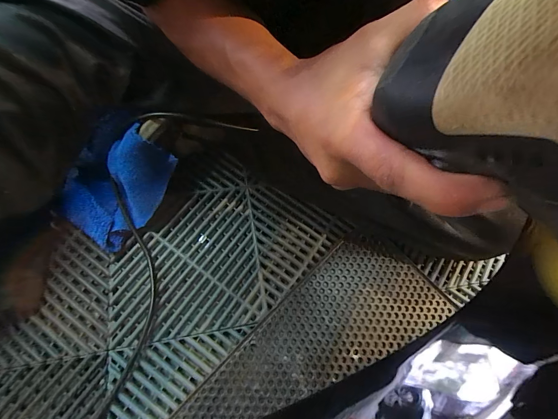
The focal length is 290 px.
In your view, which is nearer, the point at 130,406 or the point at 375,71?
the point at 375,71

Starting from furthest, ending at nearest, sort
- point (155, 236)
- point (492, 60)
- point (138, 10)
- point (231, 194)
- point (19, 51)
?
point (231, 194) > point (155, 236) > point (138, 10) > point (19, 51) > point (492, 60)

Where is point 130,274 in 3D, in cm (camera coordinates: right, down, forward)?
(-19.9, 8.7, 39.2)

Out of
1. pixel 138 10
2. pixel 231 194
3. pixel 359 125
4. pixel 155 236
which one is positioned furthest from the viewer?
pixel 231 194

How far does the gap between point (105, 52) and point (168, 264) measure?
262 mm

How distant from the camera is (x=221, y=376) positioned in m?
0.357

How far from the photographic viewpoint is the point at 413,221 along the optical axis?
378 millimetres

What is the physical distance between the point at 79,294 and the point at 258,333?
9.41 inches

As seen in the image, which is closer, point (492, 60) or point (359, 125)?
point (492, 60)

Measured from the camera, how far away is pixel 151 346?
14.64 inches

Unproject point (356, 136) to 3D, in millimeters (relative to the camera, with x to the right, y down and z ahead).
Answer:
(40, -38, 150)

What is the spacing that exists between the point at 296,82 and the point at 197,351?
350 millimetres

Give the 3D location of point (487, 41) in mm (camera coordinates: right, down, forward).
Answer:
(67, -54, 94)

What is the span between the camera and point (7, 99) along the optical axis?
0.291 metres

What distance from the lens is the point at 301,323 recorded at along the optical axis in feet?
1.268

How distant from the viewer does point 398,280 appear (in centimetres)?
41.9

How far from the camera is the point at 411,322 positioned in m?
0.400

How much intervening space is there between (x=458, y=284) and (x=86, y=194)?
0.543 metres

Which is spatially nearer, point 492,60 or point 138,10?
point 492,60

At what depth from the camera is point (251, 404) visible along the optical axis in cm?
35.0

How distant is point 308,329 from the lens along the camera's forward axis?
1.262 feet

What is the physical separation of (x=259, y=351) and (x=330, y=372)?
0.093m

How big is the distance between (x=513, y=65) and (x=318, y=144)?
0.345 ft
